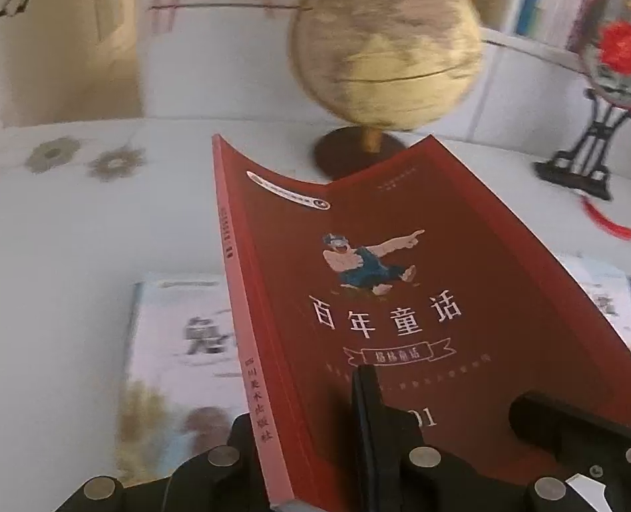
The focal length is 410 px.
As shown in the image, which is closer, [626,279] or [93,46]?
[626,279]

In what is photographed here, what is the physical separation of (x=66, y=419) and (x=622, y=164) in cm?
93.0

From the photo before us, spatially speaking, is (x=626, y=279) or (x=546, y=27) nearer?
(x=626, y=279)

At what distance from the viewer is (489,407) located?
0.135m

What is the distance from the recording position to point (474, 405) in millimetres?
137

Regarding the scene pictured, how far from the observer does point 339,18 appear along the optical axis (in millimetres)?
331

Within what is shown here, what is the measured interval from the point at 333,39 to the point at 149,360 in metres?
0.319

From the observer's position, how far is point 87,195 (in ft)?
1.365

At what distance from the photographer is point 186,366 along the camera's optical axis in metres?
0.287

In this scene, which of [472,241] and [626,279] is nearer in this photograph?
[472,241]

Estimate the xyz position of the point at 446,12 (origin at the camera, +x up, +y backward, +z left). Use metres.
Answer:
(0.223, -0.312, -0.118)

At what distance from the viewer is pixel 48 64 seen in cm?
167.8

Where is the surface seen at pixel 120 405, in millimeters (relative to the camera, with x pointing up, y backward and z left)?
(-106, -257, 142)

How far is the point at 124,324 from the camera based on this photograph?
31.0 cm

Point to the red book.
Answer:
(394, 321)

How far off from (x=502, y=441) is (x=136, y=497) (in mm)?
121

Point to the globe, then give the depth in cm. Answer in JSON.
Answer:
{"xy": [384, 52], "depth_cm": 32.5}

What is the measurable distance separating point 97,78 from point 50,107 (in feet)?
2.008

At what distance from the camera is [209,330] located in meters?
0.311
